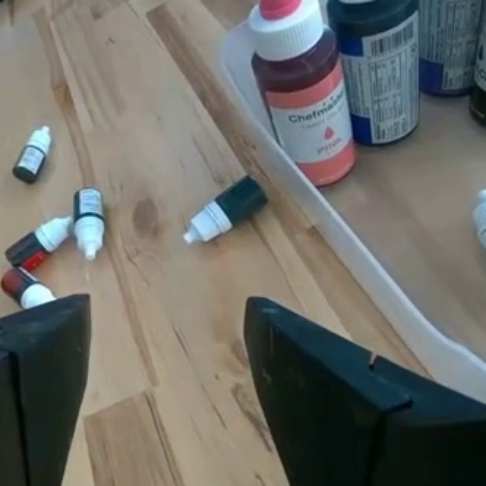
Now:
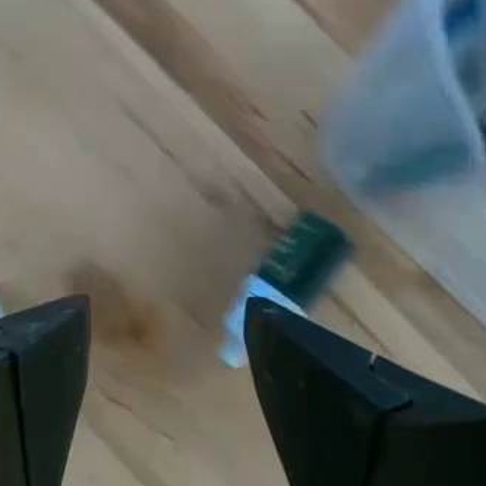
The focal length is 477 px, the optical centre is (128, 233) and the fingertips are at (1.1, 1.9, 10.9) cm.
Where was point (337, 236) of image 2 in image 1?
[258, 188]
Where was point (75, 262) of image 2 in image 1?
[143, 198]
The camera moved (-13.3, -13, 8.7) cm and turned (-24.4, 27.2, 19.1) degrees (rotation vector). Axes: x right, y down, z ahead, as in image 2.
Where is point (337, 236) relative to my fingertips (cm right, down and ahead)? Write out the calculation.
Same point in image 1: (258, 188)
Lens distortion: small
With the camera's turn undone = (258, 188) rotated by (24.4, -27.2, -19.1) degrees = (-35, -47)
Disparity in x = -35 - 337 = -372 px
Pixels from centre = -35 - 128 = -163 px
Depth = (focal length * move right - pixels from centre * move ahead) / disparity = (477 * (-13.3) - (-163) * 8.7) / (-372) = (-6344.1 - (-1418.1)) / (-372) = -4926 / (-372) = 13.2 cm
Right of the camera = (x - centre x) * depth / focal length = (337 - 128) * 13.2 / 477 = 5.8 cm
Down from the camera = (y - centre y) * depth / focal length = (236 - 233) * 13.2 / 477 = 0.1 cm
Offset = (right, down, depth) - fingertips = (5.8, 0.1, 13.2) - (1.1, 1.9, 10.9) = (4.7, -1.8, 2.3) cm
If I closed now, would that point be between the fingertips? no
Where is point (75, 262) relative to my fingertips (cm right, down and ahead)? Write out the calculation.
Same point in image 1: (143, 198)
Lens distortion: small
With the camera's turn undone = (143, 198) rotated by (24.4, -27.2, -19.1) degrees = (-172, -5)
Disparity in y = -5 - 262 = -267 px
Pixels from centre = -5 - 233 = -238 px
Depth = (focal length * move down - pixels from centre * move ahead) / disparity = (477 * (-13) - (-238) * 8.7) / (-267) = (-6201 - (-2070.6)) / (-267) = -4130.4 / (-267) = 15.5 cm
Right of the camera = (x - centre x) * depth / focal length = (75 - 128) * 15.5 / 477 = -1.7 cm
Down from the camera = (y - centre y) * depth / focal length = (262 - 233) * 15.5 / 477 = 0.9 cm
Offset = (right, down, depth) - fingertips = (-1.7, 0.9, 15.5) - (1.1, 1.9, 10.9) = (-2.8, -1.0, 4.6) cm
If I closed now, would that point be between the fingertips? no
